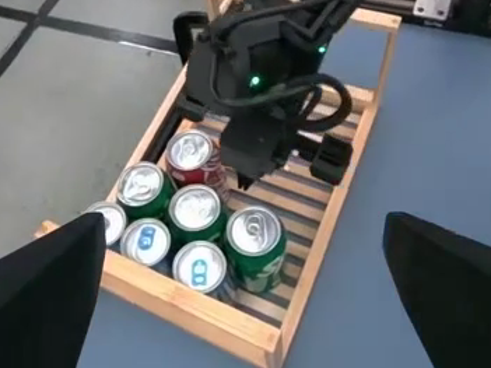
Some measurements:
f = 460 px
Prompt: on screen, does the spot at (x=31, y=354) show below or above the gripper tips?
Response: In the photo, the spot at (x=31, y=354) is below the gripper tips.

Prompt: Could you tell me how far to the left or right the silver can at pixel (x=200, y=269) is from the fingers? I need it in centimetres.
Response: Maybe 1.3 centimetres to the left.

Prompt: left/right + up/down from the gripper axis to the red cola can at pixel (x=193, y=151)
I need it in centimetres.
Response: It's 2.2 centimetres to the left and 11.8 centimetres down in the gripper's frame.

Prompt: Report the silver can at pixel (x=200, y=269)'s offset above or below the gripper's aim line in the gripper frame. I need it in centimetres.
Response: The up/down move of the end effector in its own frame that lines it up with the silver can at pixel (x=200, y=269) is 19.4 centimetres down.

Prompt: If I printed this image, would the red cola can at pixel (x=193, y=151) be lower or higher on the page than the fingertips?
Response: In the image, the red cola can at pixel (x=193, y=151) appears higher than the fingertips.

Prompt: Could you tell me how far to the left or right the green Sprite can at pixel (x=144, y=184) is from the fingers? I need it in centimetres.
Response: Maybe 7.5 centimetres to the left.

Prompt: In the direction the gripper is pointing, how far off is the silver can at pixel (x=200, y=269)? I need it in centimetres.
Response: Around 27.1 centimetres to go.

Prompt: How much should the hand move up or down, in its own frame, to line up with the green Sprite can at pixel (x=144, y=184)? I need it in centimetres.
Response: Go 14.5 centimetres down.

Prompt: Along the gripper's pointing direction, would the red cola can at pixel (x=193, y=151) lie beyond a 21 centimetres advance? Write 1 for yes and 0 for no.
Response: 1

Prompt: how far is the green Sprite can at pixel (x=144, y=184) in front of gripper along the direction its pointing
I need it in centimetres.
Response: Roughly 36.0 centimetres.

